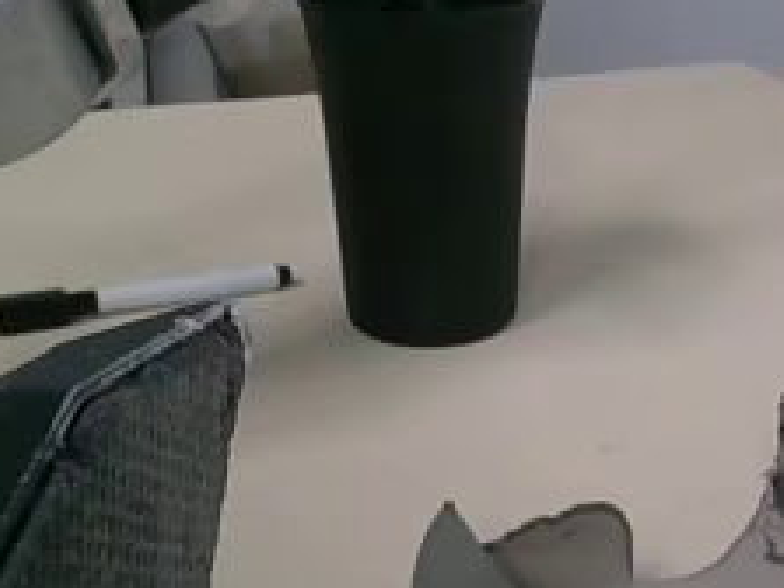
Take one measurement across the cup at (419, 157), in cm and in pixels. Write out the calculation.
Real size: about 6.4 cm
Opposite edges: (330, 157), (523, 157)
Size in pixels = 523 - 330 = 193 px
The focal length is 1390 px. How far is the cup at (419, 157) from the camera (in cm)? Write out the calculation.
Distance from the camera = focal length * real size / size in pixels = 1390 * 6.4 / 193 = 46.1 cm
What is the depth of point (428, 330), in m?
0.473
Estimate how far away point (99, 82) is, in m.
0.375
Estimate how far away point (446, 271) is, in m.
0.467
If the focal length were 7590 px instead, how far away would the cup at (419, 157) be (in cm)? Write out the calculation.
Distance from the camera = focal length * real size / size in pixels = 7590 * 6.4 / 193 = 251.7 cm
